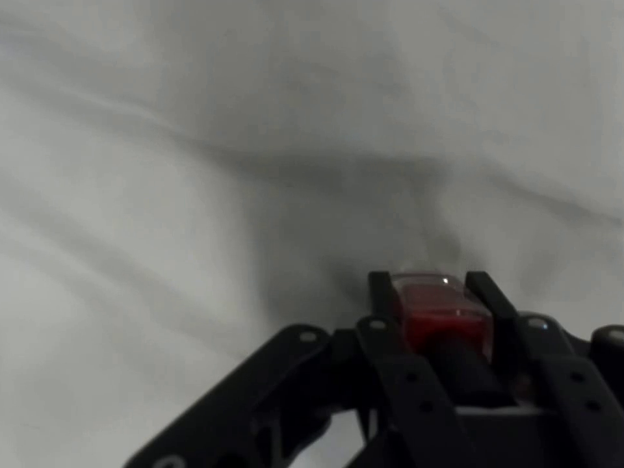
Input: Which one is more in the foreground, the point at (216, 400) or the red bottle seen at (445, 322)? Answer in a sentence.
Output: Between the point at (216, 400) and the red bottle seen at (445, 322), the one more in the foreground is the point at (216, 400).
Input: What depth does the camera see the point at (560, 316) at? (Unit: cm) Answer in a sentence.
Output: The point at (560, 316) lies at roughly 18 cm from the camera.
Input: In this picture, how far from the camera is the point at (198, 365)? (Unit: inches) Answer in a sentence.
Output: The point at (198, 365) appears at a camera distance of 7 in.
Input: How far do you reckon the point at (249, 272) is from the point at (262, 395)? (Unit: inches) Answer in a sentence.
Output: The distance separating the point at (249, 272) and the point at (262, 395) is roughly 3 in.
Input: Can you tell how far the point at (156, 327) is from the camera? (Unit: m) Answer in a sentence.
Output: From the lens, the point at (156, 327) is about 0.19 m away.
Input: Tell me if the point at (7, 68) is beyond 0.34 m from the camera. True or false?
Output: False.
